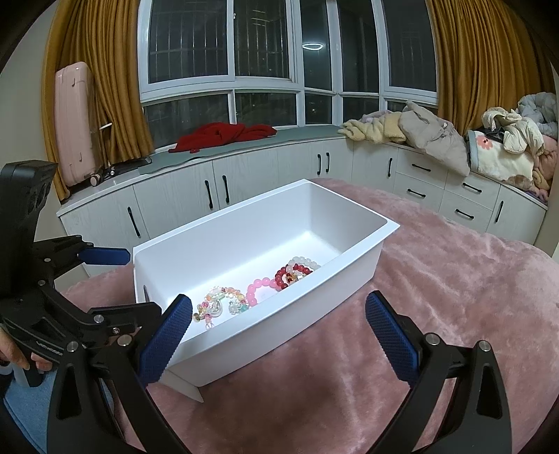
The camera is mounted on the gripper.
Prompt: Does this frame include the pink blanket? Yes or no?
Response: Yes

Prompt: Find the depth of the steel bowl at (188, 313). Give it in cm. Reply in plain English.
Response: I don't see any steel bowl in this image.

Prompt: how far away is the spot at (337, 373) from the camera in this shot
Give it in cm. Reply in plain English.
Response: About 17.8 centimeters.

